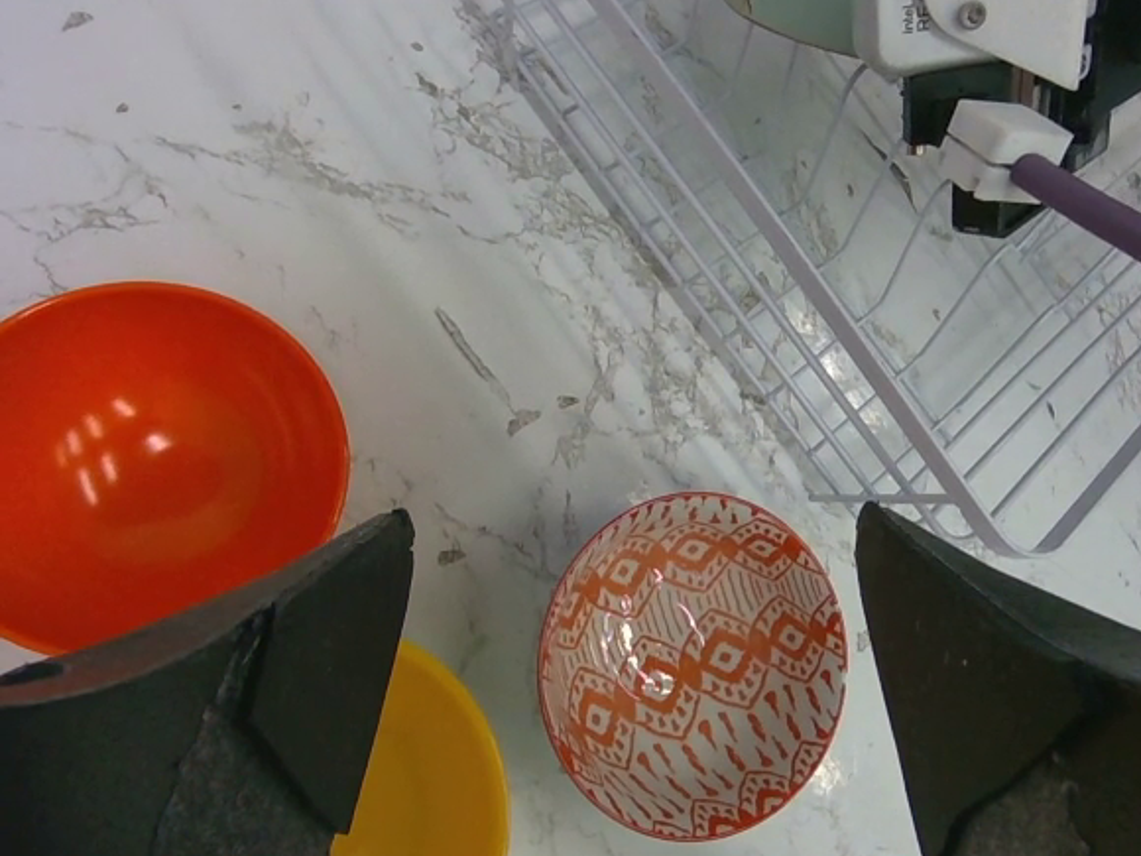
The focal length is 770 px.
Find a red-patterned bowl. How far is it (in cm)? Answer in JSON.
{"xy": [693, 662], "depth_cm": 31.4}
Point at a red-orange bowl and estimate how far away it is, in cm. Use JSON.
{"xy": [158, 449], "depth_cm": 25.4}
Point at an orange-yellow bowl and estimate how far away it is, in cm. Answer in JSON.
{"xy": [433, 784], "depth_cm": 24.3}
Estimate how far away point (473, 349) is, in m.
0.319
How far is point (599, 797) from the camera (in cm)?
24.7
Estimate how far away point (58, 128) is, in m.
0.284
